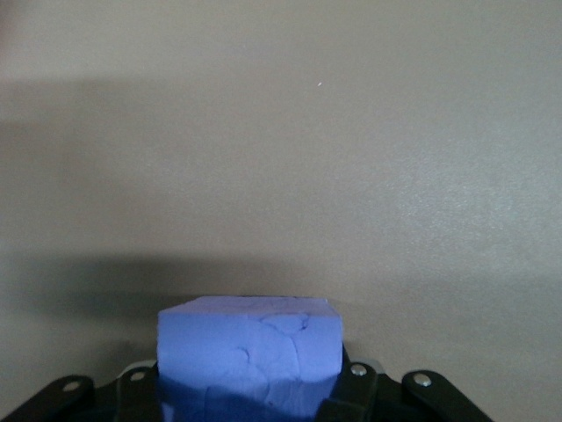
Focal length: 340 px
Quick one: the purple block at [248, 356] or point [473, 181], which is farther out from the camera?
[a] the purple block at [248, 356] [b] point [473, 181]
[b]
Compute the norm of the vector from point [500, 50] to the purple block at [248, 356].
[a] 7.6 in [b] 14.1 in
[a]
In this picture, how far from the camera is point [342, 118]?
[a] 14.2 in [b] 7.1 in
[b]
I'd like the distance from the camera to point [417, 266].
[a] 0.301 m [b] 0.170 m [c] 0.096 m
[b]
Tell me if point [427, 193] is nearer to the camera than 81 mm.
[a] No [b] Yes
[a]
